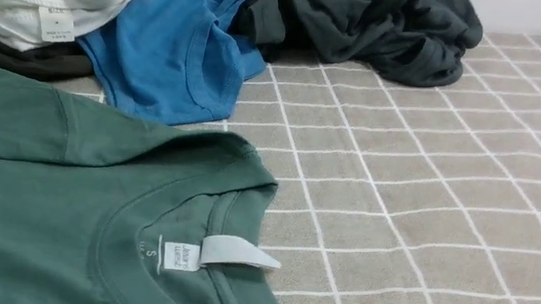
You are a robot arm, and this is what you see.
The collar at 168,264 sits 38 cm from the camera.
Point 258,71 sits 64 cm from the camera.
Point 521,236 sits 45 cm from the camera.
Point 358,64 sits 69 cm from the camera.
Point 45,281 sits 35 cm from the camera.
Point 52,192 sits 42 cm from the camera.
